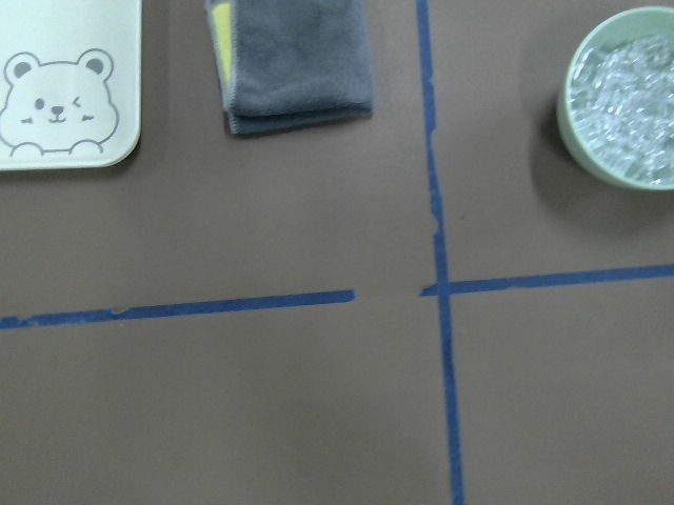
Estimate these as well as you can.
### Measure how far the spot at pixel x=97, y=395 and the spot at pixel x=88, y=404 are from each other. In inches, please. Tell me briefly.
Somewhere around 0.4 inches.

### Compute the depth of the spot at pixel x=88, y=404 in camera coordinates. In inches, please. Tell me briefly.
15.4 inches from the camera.

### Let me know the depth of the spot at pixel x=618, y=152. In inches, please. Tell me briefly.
Estimated at 14.4 inches.

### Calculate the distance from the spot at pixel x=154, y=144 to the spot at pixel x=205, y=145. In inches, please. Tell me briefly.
Roughly 1.7 inches in a straight line.

